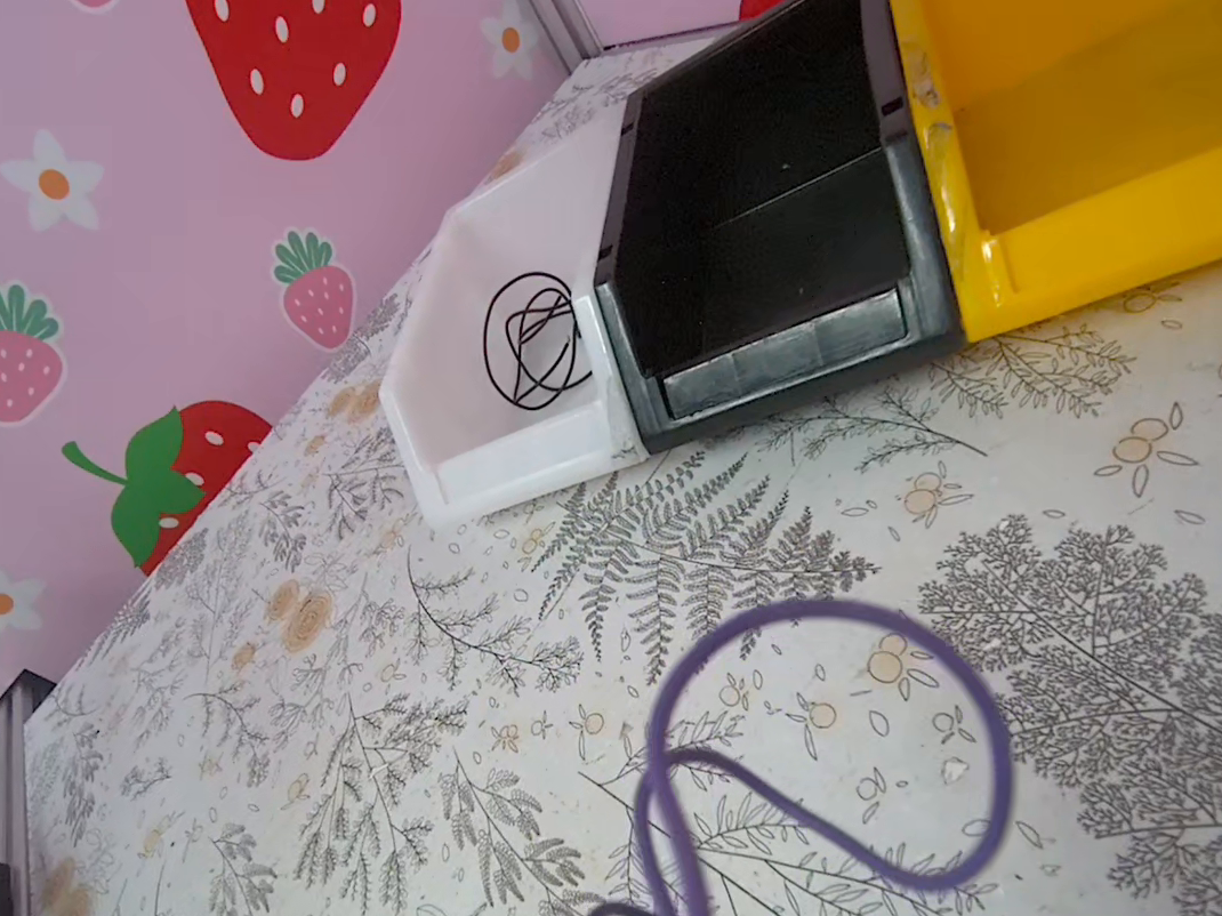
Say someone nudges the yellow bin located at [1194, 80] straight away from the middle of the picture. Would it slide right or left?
right
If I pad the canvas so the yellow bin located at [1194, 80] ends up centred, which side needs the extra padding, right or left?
right
